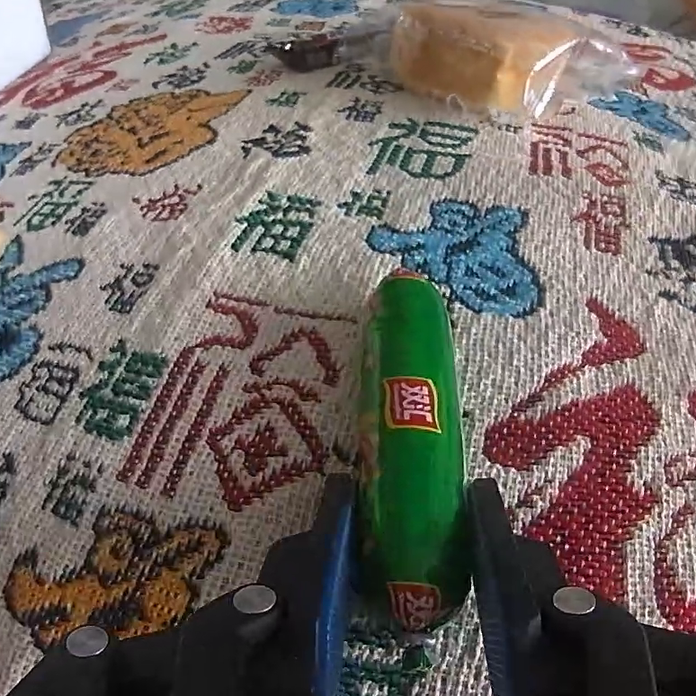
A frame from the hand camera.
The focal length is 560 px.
<question>i wonder if the green sausage @ x=413, y=534 is wider than 2 inches
Return JSON.</question>
<answer>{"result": false}</answer>
